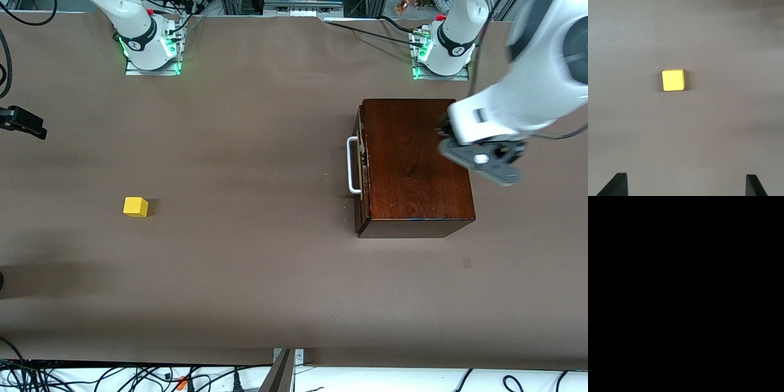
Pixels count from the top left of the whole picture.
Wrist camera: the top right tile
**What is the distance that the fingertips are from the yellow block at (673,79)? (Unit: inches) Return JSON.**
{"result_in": 14.3}

